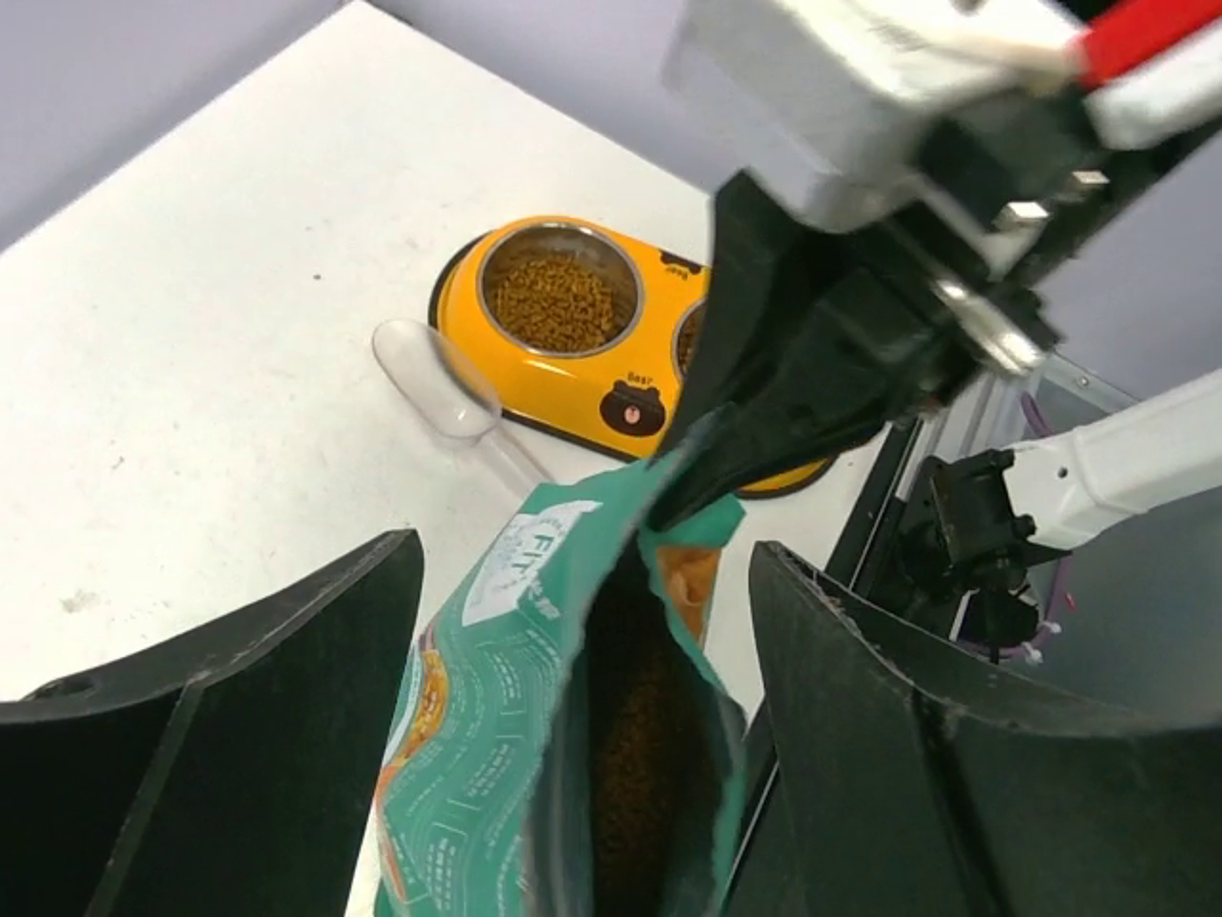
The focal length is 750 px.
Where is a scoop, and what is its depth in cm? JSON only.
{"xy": [455, 400], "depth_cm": 61.3}
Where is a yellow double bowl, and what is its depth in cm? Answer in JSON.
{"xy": [608, 396], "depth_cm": 59.2}
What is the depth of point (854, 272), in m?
0.15
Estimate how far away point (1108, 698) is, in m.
0.60
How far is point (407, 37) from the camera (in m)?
0.78
